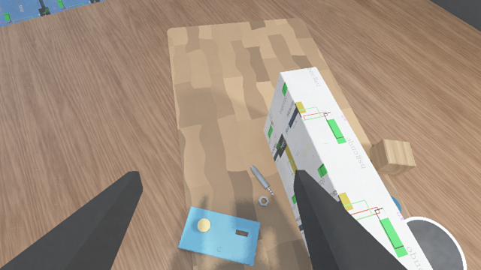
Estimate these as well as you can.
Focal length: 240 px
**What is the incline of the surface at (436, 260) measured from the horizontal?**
About 89 deg

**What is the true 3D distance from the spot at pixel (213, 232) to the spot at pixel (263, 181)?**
About 9.6 cm

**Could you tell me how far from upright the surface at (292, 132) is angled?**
About 0 deg

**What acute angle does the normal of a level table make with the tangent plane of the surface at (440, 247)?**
About 0 deg

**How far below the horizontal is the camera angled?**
About 60 deg

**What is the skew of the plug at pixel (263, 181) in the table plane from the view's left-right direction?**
About 55 deg

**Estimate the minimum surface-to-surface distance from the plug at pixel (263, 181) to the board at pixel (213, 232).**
About 4.2 cm

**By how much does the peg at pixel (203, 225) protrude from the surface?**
About 0.8 cm

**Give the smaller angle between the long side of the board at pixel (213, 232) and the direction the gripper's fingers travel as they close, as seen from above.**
About 13 deg

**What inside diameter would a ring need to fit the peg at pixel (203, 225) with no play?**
About 1.6 cm

